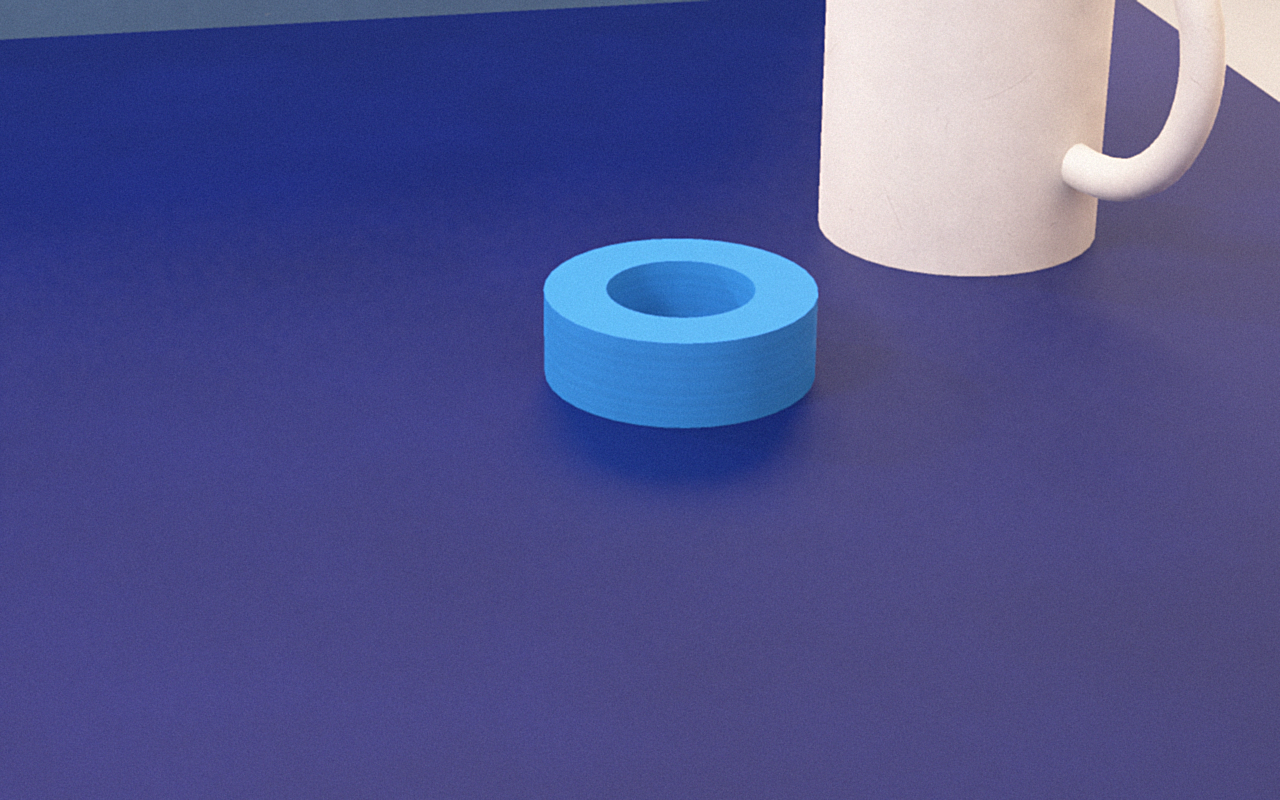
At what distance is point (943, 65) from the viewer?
581mm

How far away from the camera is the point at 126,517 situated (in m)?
0.488

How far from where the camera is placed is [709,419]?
1.722 feet

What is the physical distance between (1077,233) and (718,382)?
131 mm

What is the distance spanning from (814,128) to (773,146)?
0.019 metres

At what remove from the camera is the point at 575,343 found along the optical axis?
20.79 inches

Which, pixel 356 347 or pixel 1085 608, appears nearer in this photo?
pixel 1085 608

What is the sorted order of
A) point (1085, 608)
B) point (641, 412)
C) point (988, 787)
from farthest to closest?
point (641, 412) → point (1085, 608) → point (988, 787)

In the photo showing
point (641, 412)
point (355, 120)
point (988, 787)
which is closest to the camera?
point (988, 787)

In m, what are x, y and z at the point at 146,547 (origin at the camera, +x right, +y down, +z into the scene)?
(-0.092, 0.028, 0.477)

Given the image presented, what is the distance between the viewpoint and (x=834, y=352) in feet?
1.839

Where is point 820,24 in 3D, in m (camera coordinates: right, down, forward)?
(0.056, -0.116, 0.789)

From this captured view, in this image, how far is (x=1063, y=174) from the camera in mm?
598

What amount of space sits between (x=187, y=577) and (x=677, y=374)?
4.40 inches

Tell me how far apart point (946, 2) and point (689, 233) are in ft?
0.298

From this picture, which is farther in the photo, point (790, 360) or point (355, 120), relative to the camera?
point (355, 120)

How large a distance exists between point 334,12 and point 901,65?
42.8 cm

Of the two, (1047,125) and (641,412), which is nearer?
(641,412)

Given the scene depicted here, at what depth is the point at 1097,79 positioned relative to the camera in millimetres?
597

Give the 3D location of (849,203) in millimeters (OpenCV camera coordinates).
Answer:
(50, -47, 610)

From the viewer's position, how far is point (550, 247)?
24.28 inches

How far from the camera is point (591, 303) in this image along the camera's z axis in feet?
1.758

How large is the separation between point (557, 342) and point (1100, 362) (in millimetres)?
120
